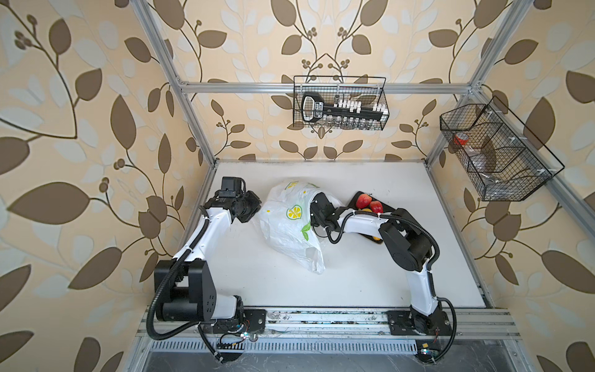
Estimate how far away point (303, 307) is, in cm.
78.6
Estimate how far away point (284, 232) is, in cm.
73.0
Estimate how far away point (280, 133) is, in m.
1.129
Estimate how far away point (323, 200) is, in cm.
76.9
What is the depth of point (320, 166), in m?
1.239
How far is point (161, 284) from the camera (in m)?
0.392
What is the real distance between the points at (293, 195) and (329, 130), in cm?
44.9
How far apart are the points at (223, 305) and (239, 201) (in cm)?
29.5
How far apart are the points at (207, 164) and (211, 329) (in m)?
0.812
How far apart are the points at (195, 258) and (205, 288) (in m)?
0.060
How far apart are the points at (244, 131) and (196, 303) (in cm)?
85.7
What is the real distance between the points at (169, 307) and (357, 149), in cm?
103.2
